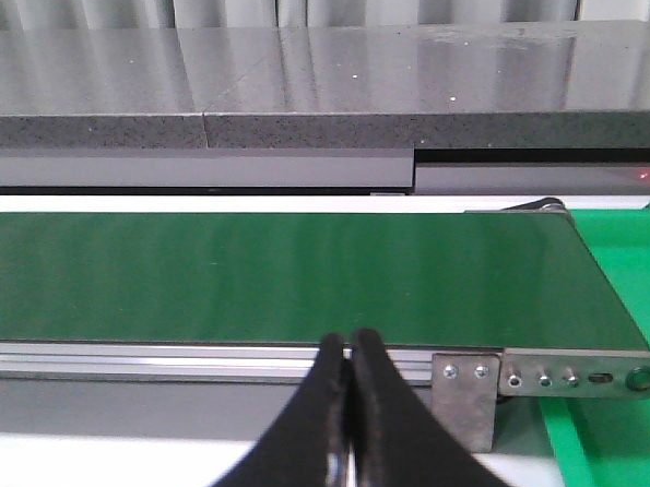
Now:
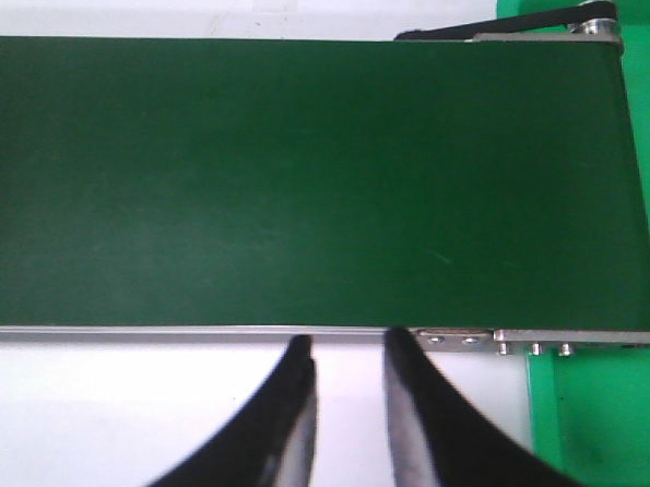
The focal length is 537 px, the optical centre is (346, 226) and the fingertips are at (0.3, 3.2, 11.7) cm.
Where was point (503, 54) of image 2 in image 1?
[483, 217]
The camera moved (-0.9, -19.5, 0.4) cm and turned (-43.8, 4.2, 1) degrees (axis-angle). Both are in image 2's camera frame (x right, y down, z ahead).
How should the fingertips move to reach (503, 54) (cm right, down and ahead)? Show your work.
Same point in image 1: (483, 217)
Lens distortion: small
Corrected for the turn = (483, 217) rotated by (43.8, -4.2, -1) degrees = (481, -304)
Shift in y = -304 − 54 = -358 px
Pixels from centre = -304 − 226 = -530 px
Depth = (focal length × move down − pixels from centre × move ahead) ÷ shift = (537 × (-19.5) − (-530) × 0.4) ÷ (-358) = (-10471.5 − (-212)) ÷ (-358) = -10259.5 ÷ (-358) = 28.7 cm
Right of the camera = (x − centre x) × depth ÷ focal length = (503 − 346) × 28.7 ÷ 537 = 8.4 cm
Down from the camera = (y − centre y) × depth ÷ focal length = (54 − 226) × 28.7 ÷ 537 = -9.2 cm
From the fingertips = (right, down, depth) − fingertips = (8.4, -9.2, 28.7) − (0.3, 3.2, 11.7) = (8.1, -12.4, 17.0) cm
Would the fingertips close on that exact spot? no
